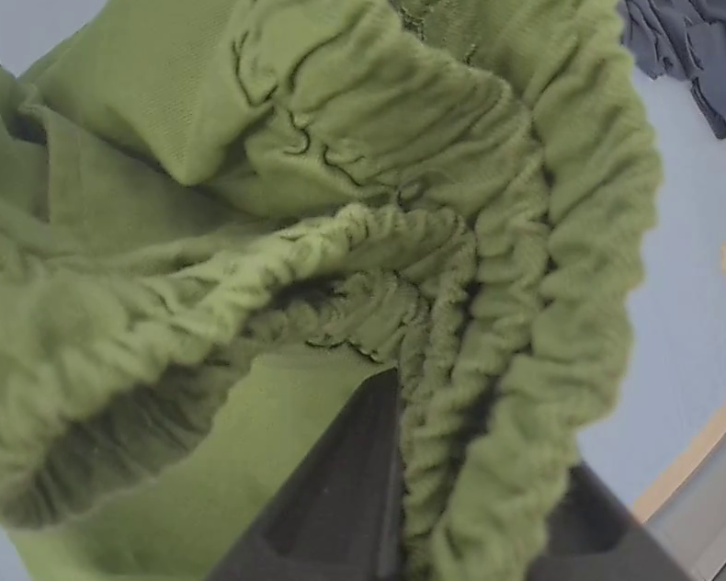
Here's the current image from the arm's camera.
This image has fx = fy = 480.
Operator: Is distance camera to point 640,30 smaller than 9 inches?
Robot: no
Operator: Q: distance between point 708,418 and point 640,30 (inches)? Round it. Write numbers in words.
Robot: thirteen inches
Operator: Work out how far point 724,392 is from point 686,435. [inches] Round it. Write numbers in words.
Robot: two inches
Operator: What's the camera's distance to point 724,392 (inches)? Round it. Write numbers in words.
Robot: thirteen inches
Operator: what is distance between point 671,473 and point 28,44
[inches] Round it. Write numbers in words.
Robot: twenty inches
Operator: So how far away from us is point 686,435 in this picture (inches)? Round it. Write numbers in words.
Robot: thirteen inches
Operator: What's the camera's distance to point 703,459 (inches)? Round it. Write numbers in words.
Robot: thirteen inches
